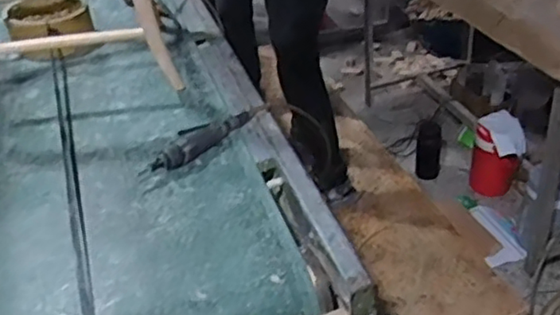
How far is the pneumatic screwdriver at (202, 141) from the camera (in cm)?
139.1
